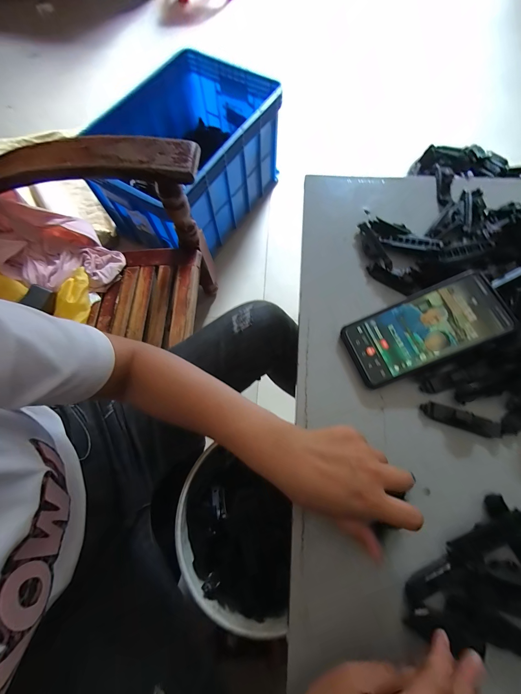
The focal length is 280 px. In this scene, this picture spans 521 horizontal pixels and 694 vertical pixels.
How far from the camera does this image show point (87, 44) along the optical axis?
179.7cm

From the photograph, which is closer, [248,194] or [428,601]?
[428,601]

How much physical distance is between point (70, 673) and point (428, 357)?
2.446 feet

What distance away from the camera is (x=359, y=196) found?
0.41 meters

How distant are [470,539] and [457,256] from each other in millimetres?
310

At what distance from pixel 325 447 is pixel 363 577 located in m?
0.13

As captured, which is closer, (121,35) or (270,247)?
(270,247)

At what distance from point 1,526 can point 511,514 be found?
16.19 inches

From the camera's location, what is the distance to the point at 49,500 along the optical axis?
8.58 inches

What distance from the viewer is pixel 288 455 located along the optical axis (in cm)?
23.7

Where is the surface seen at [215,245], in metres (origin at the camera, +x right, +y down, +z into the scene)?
(-0.167, -0.378, 1.038)

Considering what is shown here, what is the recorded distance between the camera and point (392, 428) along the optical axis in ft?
1.00

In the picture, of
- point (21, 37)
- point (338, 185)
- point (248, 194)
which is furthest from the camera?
point (21, 37)

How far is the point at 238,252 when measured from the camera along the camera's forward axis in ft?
3.52

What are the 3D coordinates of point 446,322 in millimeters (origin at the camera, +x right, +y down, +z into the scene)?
(206, -28, 308)

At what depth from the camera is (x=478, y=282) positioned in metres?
0.31

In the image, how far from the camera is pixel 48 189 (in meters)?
1.17

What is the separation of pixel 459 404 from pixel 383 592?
7.92 inches

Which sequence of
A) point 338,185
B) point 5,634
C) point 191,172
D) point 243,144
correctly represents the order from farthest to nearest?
point 243,144, point 191,172, point 338,185, point 5,634

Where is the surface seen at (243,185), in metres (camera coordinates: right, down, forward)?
(-0.059, -0.577, 0.989)

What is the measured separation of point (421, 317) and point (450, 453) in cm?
15.0

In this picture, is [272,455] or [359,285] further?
[359,285]

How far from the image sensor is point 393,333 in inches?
12.52
